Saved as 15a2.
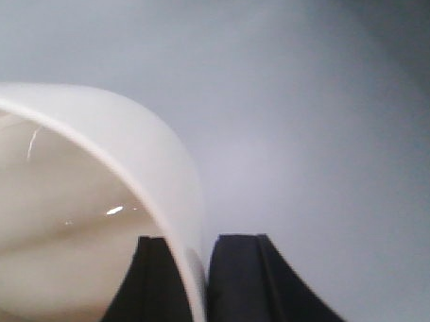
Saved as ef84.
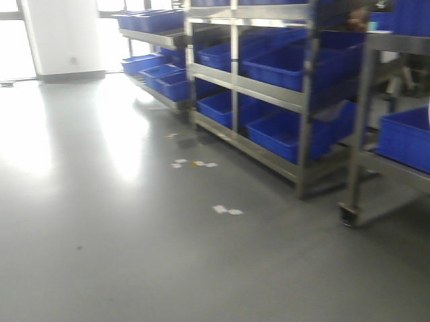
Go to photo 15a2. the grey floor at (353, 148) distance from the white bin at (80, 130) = 1.17 m
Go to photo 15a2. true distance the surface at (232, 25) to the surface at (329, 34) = 0.30 m
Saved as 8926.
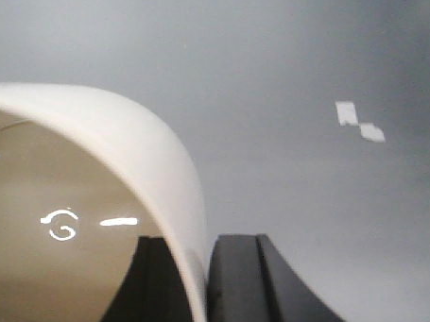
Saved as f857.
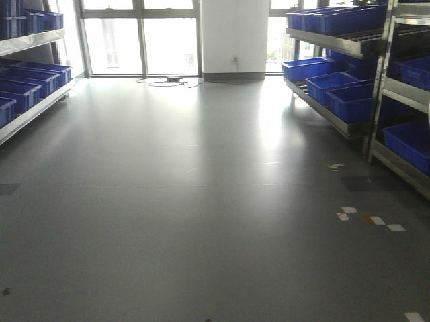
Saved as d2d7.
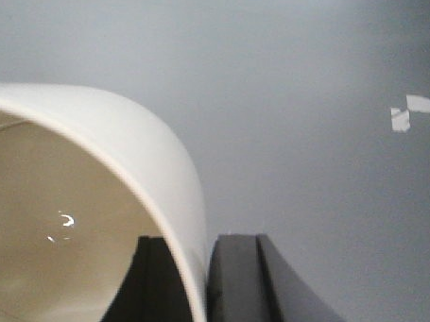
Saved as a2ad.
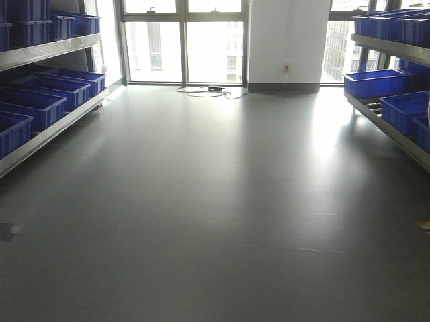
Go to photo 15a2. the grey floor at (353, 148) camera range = 1.21 m
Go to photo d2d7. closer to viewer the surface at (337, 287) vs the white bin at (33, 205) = The white bin at (33, 205)
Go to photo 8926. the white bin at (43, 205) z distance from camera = 0.17 m
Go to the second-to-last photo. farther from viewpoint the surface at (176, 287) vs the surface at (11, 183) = The surface at (11, 183)
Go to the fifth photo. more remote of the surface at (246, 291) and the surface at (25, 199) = The surface at (25, 199)
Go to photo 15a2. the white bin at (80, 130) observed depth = 0.11 m
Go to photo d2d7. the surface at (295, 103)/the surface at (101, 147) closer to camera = The surface at (101, 147)
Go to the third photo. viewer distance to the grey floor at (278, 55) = 1.34 m
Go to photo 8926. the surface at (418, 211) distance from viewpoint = 1.42 m
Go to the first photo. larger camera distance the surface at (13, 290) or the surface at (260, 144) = The surface at (260, 144)
